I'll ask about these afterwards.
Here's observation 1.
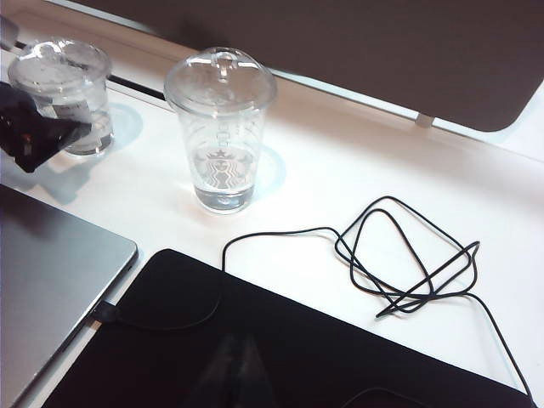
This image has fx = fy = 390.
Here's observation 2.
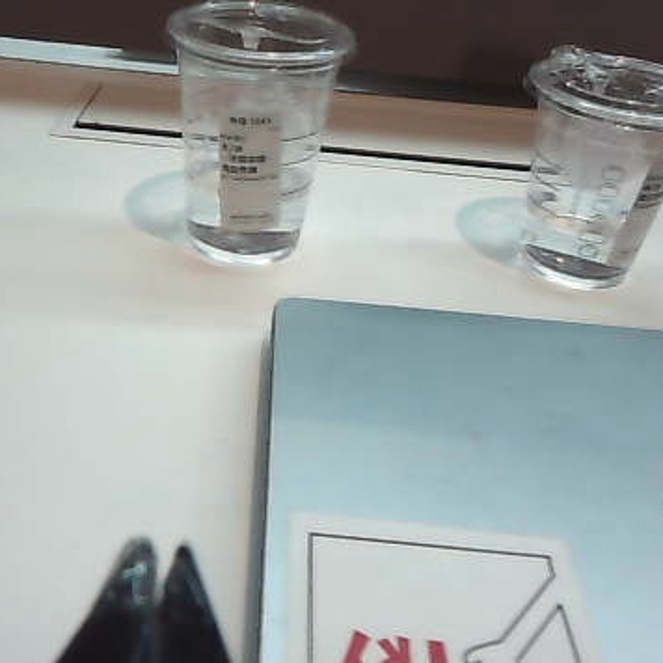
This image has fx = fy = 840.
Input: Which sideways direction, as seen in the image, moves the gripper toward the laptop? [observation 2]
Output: right
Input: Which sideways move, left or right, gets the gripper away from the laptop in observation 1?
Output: right
